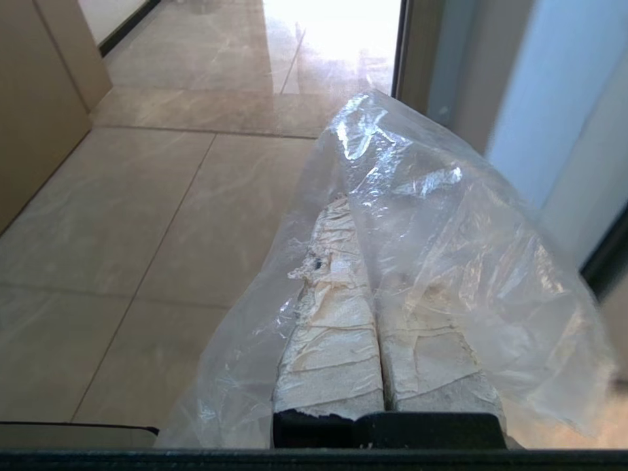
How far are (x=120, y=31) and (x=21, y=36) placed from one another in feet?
2.66

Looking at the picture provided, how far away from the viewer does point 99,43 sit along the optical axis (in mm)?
1675

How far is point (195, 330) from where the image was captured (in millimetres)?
854

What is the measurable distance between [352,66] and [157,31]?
895 mm

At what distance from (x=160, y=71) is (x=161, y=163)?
566mm

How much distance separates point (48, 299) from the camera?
0.92 metres

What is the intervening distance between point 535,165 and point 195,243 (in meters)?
0.74

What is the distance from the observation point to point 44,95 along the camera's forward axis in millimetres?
1147

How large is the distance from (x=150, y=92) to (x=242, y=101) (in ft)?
1.12

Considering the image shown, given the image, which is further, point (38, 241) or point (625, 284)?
point (38, 241)

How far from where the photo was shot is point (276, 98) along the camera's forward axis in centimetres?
143.9

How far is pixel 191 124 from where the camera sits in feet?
4.42

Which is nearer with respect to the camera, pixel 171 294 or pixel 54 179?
pixel 171 294

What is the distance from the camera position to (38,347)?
84.1 centimetres

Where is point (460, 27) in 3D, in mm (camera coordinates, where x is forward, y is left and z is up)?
(988, -348, 492)

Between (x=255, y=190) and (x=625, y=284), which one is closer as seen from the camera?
(x=625, y=284)

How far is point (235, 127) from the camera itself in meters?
1.33

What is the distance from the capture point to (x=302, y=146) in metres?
1.27

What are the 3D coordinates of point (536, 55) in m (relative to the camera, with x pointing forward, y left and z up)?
(0.576, -0.310, 0.250)

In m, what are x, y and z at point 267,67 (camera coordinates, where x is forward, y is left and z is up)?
(1.595, 0.173, 0.633)

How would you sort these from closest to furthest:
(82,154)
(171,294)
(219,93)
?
(171,294), (82,154), (219,93)

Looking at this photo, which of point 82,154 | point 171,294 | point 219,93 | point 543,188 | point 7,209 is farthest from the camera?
point 219,93

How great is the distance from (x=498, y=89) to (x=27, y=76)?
1124mm
